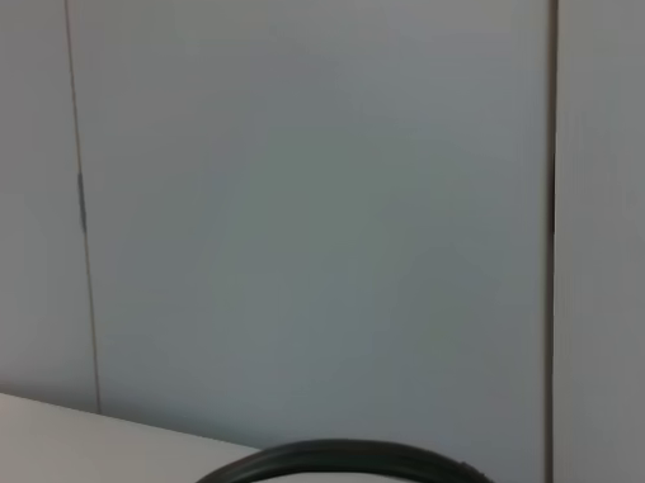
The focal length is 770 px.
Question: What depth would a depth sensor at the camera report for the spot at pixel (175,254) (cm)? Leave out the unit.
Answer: 60.6

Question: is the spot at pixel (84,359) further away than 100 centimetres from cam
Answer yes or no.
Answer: no

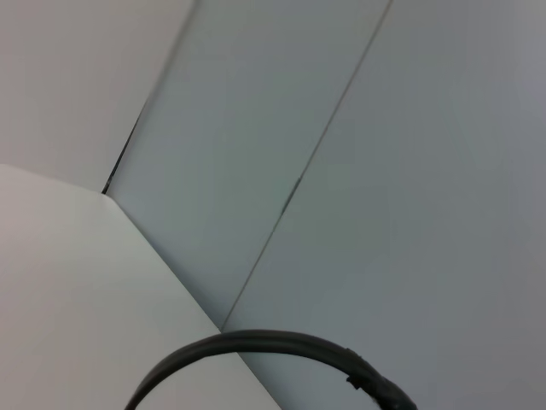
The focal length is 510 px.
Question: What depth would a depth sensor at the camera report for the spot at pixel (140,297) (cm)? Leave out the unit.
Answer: 58.4

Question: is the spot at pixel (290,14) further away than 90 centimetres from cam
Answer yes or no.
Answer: no

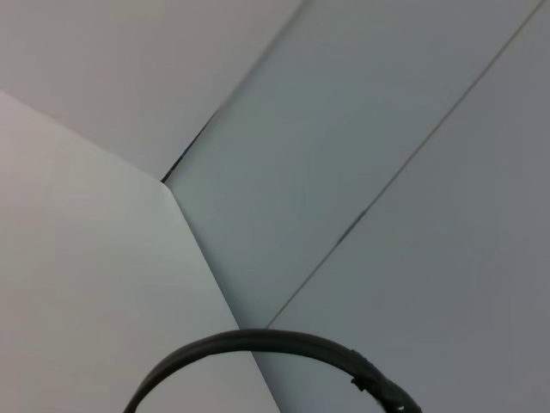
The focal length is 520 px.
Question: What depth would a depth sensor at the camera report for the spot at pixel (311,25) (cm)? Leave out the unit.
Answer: 78.2

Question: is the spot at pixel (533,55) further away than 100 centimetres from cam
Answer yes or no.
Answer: no

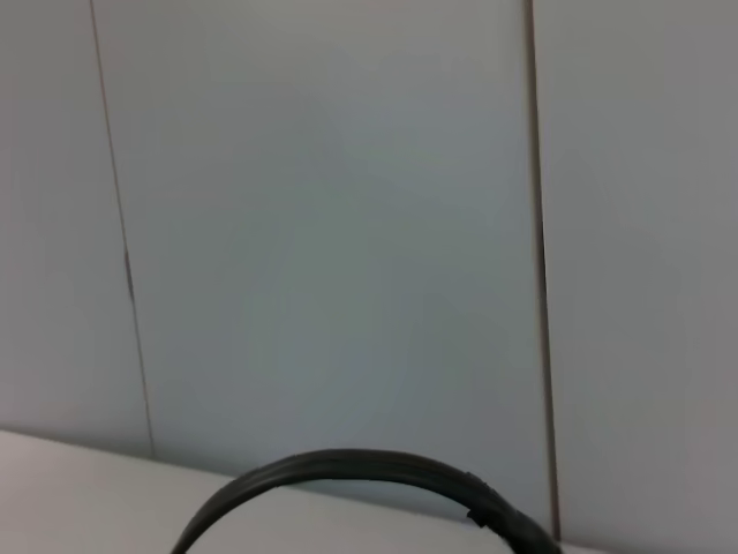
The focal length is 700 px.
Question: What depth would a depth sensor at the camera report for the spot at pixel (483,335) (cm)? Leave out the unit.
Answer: 47.1

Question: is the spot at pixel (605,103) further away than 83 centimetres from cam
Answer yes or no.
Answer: no

